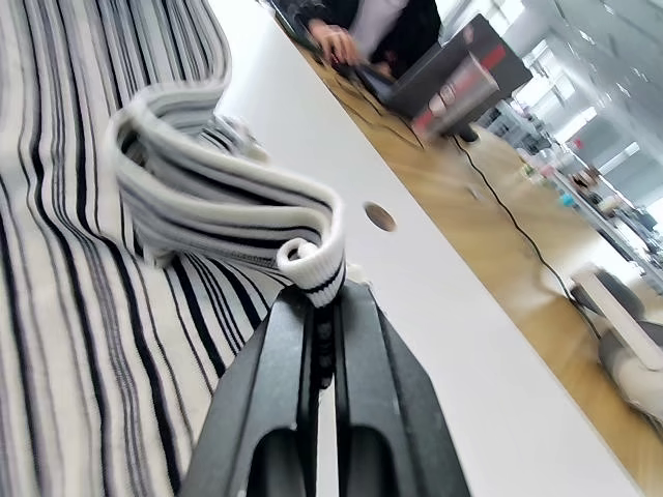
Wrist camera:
<question>I'd like the distance from the camera to pixel x=103, y=316. Use a full sentence.</question>
<answer>From the lens, pixel x=103, y=316 is about 14.7 cm away.</answer>
<question>What's the 3D distance pixel x=549, y=281 to pixel x=362, y=145? Use a full sentence.</question>
<answer>The distance from pixel x=549, y=281 to pixel x=362, y=145 is 42.0 cm.</answer>
<question>Who's closer to the camera, pixel x=549, y=281 or pixel x=193, y=241? Use a full sentence.</question>
<answer>Measured from the camera, the closer of pixel x=549, y=281 and pixel x=193, y=241 is pixel x=193, y=241.</answer>
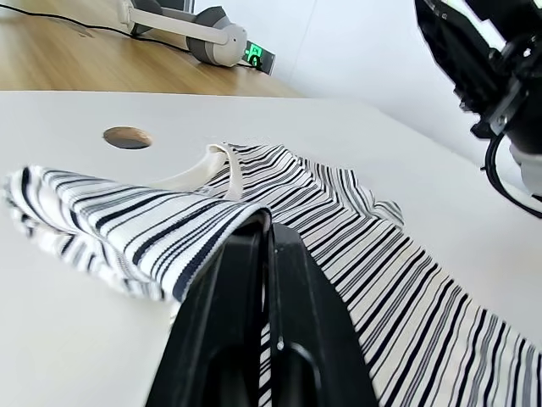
<question>I'd like the distance from the camera to pixel x=448, y=358. Use a full sentence.</question>
<answer>From the lens, pixel x=448, y=358 is about 19.9 cm away.</answer>
<question>What's the 3D distance pixel x=440, y=386 to pixel x=75, y=23? Use a full sentence.</question>
<answer>The distance from pixel x=440, y=386 to pixel x=75, y=23 is 80.3 cm.</answer>
<question>Who's closer to the camera, pixel x=75, y=23 or pixel x=167, y=149? Use a full sentence.</question>
<answer>Measured from the camera, the closer of pixel x=75, y=23 and pixel x=167, y=149 is pixel x=167, y=149.</answer>
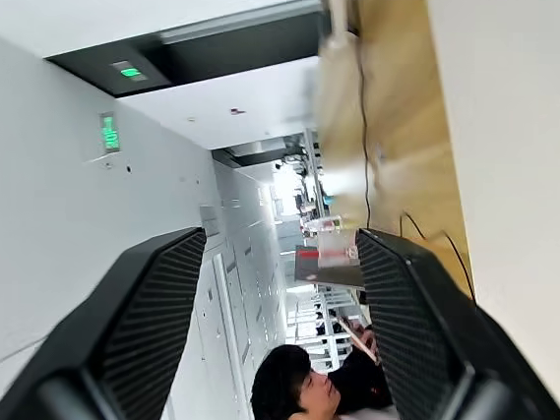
<question>I'd like the distance from the camera to pixel x=372, y=40. Use a full sentence.</question>
<answer>From the lens, pixel x=372, y=40 is about 57.0 cm away.</answer>
<question>What's the 3D distance pixel x=372, y=40 to pixel x=348, y=250? Use a full sentence.</question>
<answer>The distance from pixel x=372, y=40 to pixel x=348, y=250 is 40.8 cm.</answer>
<question>Who's closer to the camera, pixel x=455, y=297 or pixel x=332, y=2? Use a full sentence.</question>
<answer>Measured from the camera, the closer of pixel x=455, y=297 and pixel x=332, y=2 is pixel x=455, y=297.</answer>
